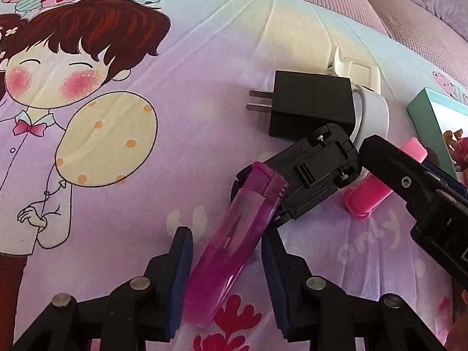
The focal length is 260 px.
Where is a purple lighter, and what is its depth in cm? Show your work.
Position in the image: (245, 221)
Opposite edges: (213, 235), (249, 255)
Span in pixels = sqrt((249 - 213)^2 + (255 - 235)^2) = 41 px
Physical span ≈ 1.8 cm
Distance = focal length * physical span / span in pixels = 260 * 1.8 / 41 = 11.4 cm
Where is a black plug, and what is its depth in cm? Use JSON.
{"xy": [307, 100], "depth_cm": 14.5}
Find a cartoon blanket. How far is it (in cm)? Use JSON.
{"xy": [72, 118], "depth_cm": 14.0}
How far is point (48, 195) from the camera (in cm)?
11.7
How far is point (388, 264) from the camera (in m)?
0.14
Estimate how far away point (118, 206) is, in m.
0.12
